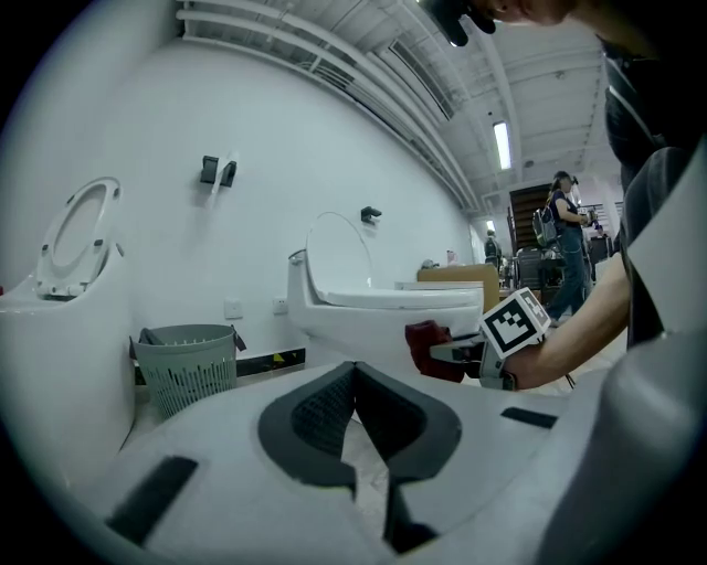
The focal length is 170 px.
Please report the distance between the lens and pixel <430, 193>.
A: 127.4 centimeters
B: 455.4 centimeters
C: 240.9 centimeters
D: 860.9 centimeters
Answer: C
Is the gap between the camera and pixel <327, 127> smaller than 53 centimeters?
A: Yes
B: No
Answer: B
distance camera pixel <377, 222>
A: 39.3 centimeters
B: 73.4 centimeters
C: 136.9 centimeters
Answer: C
Which of pixel <288, 369> and pixel <302, 141> is at the greater distance from the camera?
A: pixel <302, 141>
B: pixel <288, 369>
Answer: A
distance from pixel <337, 416> to pixel <241, 160>?
A: 264.4 centimeters
B: 121.3 centimeters
C: 55.6 centimeters
Answer: B
